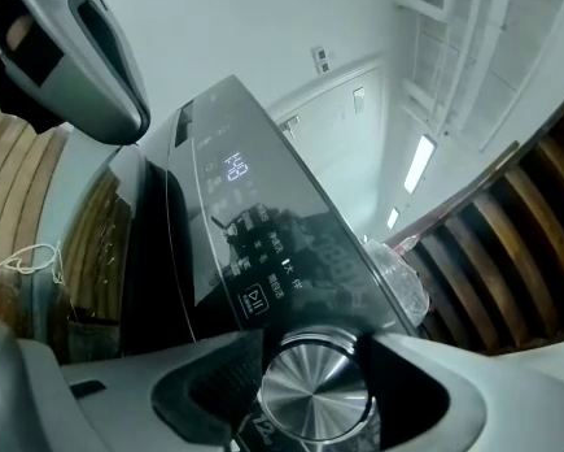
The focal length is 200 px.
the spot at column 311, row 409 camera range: 2.9 inches
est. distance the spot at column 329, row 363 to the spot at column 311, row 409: 1.1 inches
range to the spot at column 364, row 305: 3.8 inches
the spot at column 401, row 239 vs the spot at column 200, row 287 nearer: The spot at column 200, row 287
